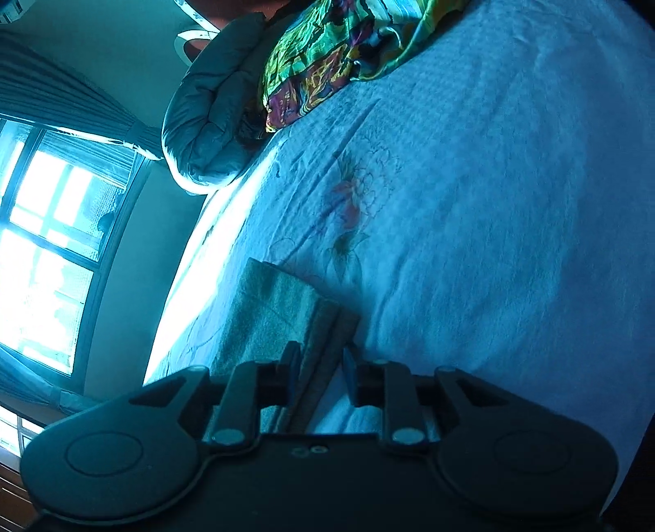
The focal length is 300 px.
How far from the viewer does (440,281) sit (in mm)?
124

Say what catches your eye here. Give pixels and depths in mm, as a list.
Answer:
- multicoloured patterned cloth (327, 53): 336 mm
- pants (283, 319): 195 mm

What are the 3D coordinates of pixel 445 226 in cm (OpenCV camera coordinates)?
(5.8, -2.4, 13.2)

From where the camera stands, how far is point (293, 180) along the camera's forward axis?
0.356m

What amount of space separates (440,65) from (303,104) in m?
0.280

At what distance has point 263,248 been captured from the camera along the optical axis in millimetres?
317

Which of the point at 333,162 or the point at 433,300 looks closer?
the point at 433,300

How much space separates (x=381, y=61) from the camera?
250 millimetres

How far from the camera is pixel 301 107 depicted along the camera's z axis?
415mm

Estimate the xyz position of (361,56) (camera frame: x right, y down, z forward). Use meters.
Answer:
(0.043, -0.240, 0.262)

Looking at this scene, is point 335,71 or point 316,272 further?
point 335,71

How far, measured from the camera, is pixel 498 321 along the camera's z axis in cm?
9.5

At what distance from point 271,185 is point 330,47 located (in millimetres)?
220

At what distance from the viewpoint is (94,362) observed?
143.7 centimetres

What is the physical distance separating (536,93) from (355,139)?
0.554ft

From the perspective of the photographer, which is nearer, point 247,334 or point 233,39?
point 247,334

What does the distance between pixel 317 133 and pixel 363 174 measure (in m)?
0.163

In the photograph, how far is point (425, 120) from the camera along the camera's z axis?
17.2cm
